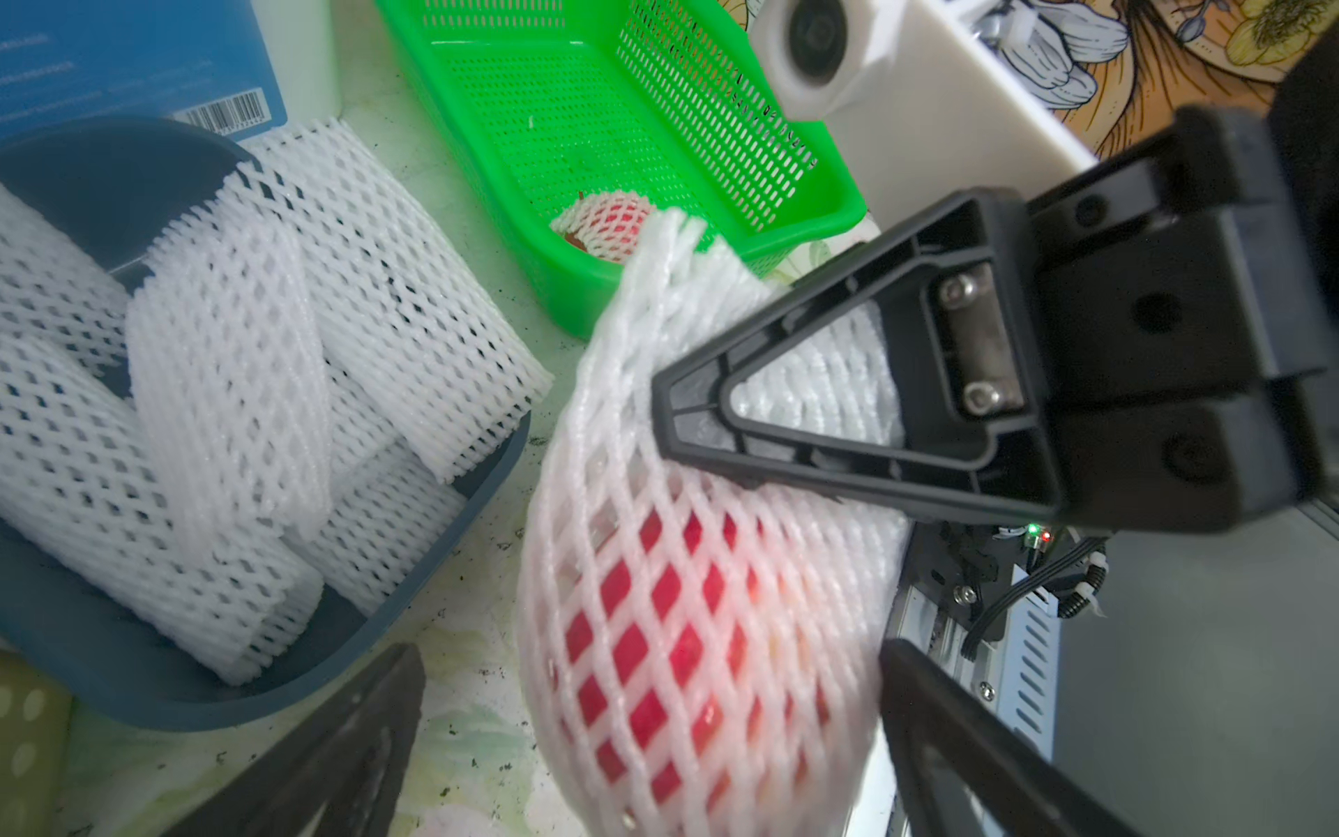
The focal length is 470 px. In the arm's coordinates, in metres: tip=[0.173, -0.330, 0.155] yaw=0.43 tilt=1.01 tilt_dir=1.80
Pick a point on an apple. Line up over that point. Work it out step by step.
Apple: pixel (672, 695)
Spot straight below the gripper: (656, 670)
Gap right in the image ~ -0.007 m (as if seen from straight overhead; perspective puts the point's pixel right of the landing spot)
Gap up in the image ~ -0.003 m
Image right, in the arm's axes = (cos(yaw), sin(yaw)) = (cos(0.43), sin(0.43)) = (0.909, 0.417)
Image up, in the arm's axes = (-sin(yaw), cos(yaw)) = (-0.417, 0.909)
Move = gap right * image right + gap up * image up = -0.007 * (0.909, 0.417) + (-0.003) * (-0.417, 0.909) = (-0.005, -0.006) m
Goal = tip + move = (0.173, -0.330) + (-0.005, -0.006) = (0.168, -0.336) m
Length of the move = sqrt((-0.005)**2 + (-0.006)**2) = 0.008 m
Lined up to begin with (within 0.02 m)? 0.008 < 0.02, so yes
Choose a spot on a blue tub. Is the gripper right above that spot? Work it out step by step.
Blue tub: pixel (377, 624)
Spot straight below the gripper: (656, 670)
Gap right in the image ~ -0.070 m
Gap up in the image ~ 0.016 m
Image right, in the arm's axes = (cos(yaw), sin(yaw)) = (cos(0.43), sin(0.43)) = (0.909, 0.417)
Image up, in the arm's axes = (-sin(yaw), cos(yaw)) = (-0.417, 0.909)
Move = gap right * image right + gap up * image up = -0.070 * (0.909, 0.417) + 0.016 * (-0.417, 0.909) = (-0.070, -0.015) m
Goal = tip + move = (0.173, -0.330) + (-0.070, -0.015) = (0.103, -0.345) m
Length of the move = sqrt((-0.070)**2 + (-0.015)**2) = 0.072 m
Lined up (within 0.02 m)? 0.072 >= 0.02, so no
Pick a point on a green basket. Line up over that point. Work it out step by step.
Green basket: pixel (523, 238)
Spot straight below the gripper: (656, 670)
Gap right in the image ~ -0.044 m
Gap up in the image ~ 0.166 m
Image right, in the arm's axes = (cos(yaw), sin(yaw)) = (cos(0.43), sin(0.43)) = (0.909, 0.417)
Image up, in the arm's axes = (-sin(yaw), cos(yaw)) = (-0.417, 0.909)
Move = gap right * image right + gap up * image up = -0.044 * (0.909, 0.417) + 0.166 * (-0.417, 0.909) = (-0.109, 0.133) m
Goal = tip + move = (0.173, -0.330) + (-0.109, 0.133) = (0.064, -0.197) m
Length of the move = sqrt((-0.109)**2 + 0.133**2) = 0.172 m
Lined up to begin with (within 0.02 m)? 0.172 >= 0.02, so no
